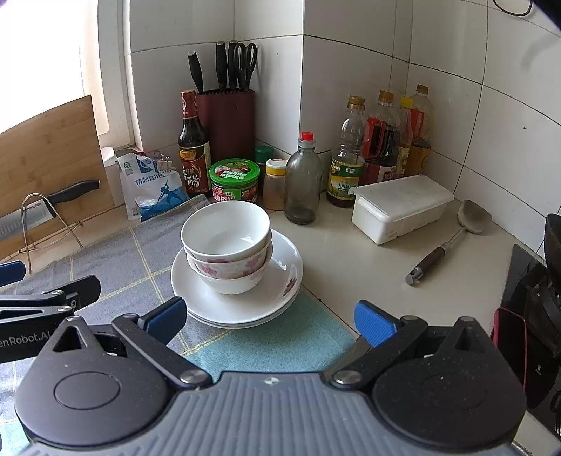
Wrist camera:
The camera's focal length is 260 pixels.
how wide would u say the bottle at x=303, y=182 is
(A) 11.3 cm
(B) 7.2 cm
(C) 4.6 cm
B

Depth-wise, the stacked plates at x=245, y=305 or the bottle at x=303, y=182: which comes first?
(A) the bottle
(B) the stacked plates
B

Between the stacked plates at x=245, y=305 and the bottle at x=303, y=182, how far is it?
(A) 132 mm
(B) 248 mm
B

